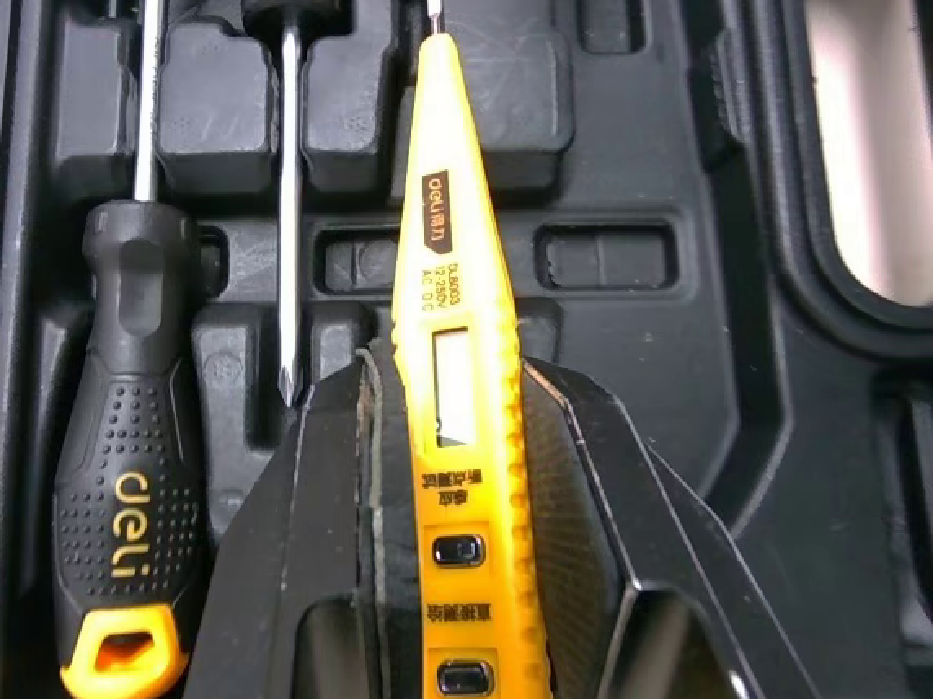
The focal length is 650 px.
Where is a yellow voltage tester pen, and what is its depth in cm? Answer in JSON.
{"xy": [452, 452], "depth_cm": 8.6}
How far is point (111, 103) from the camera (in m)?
0.12
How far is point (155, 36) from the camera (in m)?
0.12
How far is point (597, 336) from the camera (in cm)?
12.7
